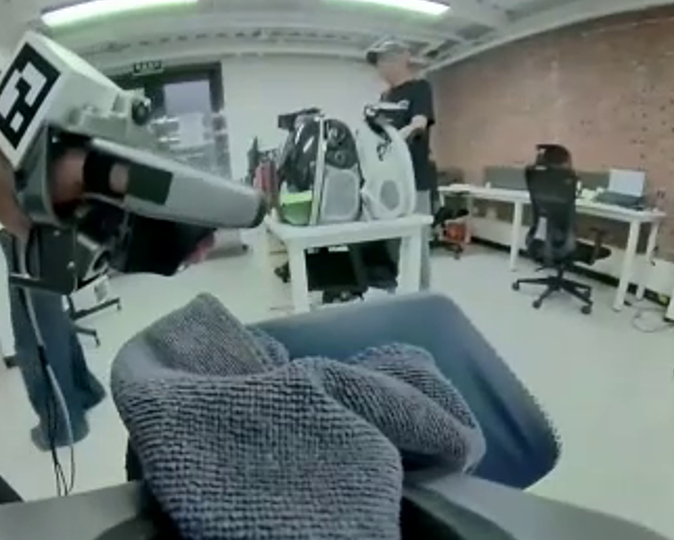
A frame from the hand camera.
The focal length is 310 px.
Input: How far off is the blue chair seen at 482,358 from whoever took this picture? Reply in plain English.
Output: From the lens, the blue chair seen at 482,358 is about 332 mm away.
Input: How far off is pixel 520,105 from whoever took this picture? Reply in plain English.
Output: From the lens, pixel 520,105 is about 3425 mm away.
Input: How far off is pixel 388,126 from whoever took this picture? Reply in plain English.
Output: From the lens, pixel 388,126 is about 1259 mm away.
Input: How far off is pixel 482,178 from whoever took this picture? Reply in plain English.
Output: From the lens, pixel 482,178 is about 4177 mm away.
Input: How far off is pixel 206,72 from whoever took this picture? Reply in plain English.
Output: From the lens, pixel 206,72 is about 3936 mm away.
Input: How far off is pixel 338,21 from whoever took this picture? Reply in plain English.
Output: From the lens, pixel 338,21 is about 3278 mm away.
